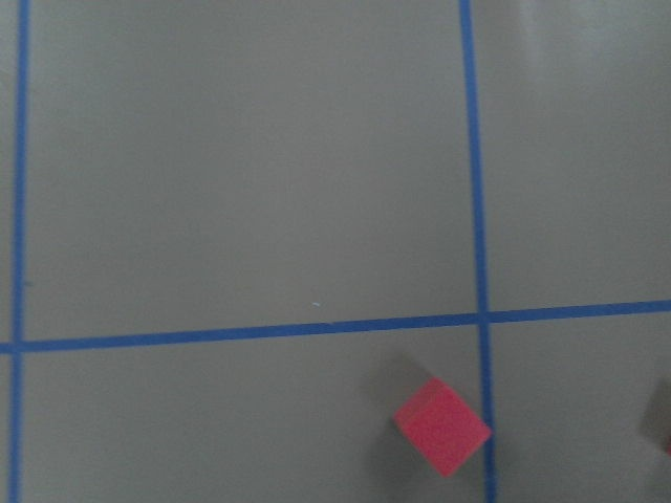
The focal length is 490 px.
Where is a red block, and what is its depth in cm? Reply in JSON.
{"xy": [436, 419], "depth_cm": 36.9}
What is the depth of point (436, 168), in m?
0.437
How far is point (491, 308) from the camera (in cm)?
43.0
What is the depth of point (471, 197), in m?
0.436
